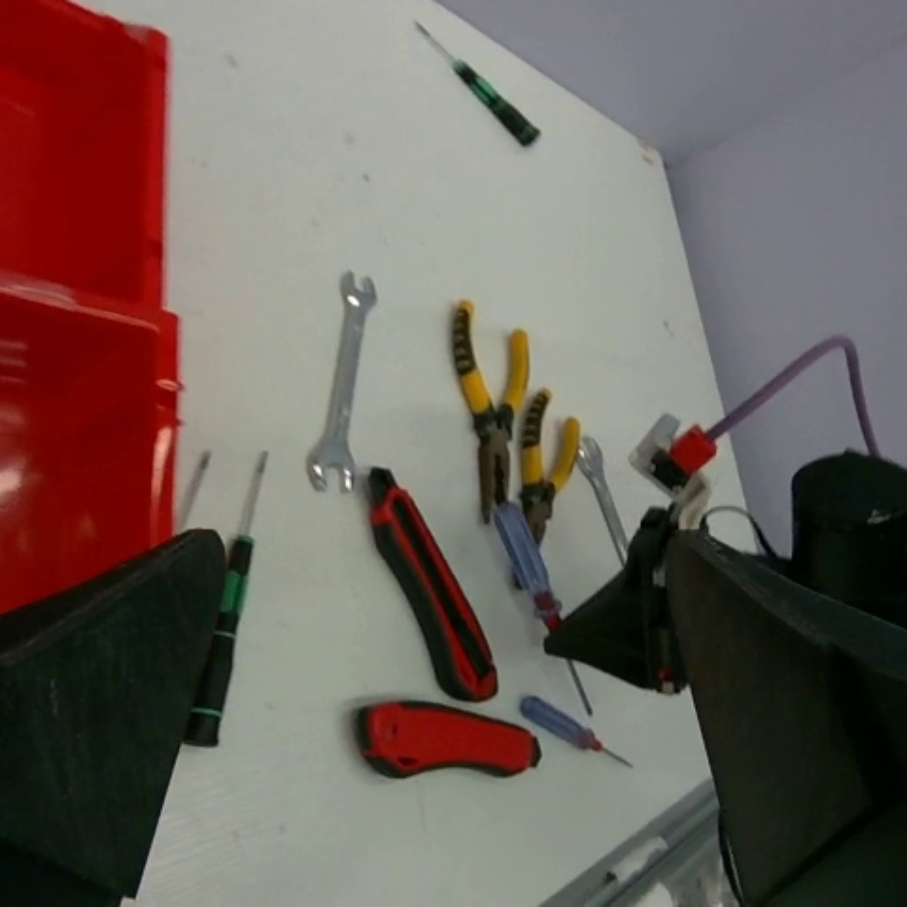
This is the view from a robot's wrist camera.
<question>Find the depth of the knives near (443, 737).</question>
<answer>0.407 metres</answer>
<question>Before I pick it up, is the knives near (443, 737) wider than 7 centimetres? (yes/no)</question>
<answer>no</answer>
